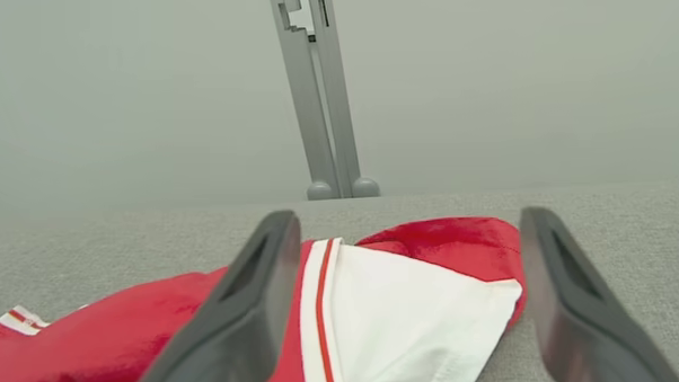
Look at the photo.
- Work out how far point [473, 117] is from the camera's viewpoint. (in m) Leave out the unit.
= 0.758
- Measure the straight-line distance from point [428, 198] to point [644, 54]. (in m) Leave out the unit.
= 0.408
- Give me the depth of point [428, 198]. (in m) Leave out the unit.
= 0.487
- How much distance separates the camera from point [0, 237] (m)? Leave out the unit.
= 0.560
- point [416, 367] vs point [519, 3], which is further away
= point [519, 3]
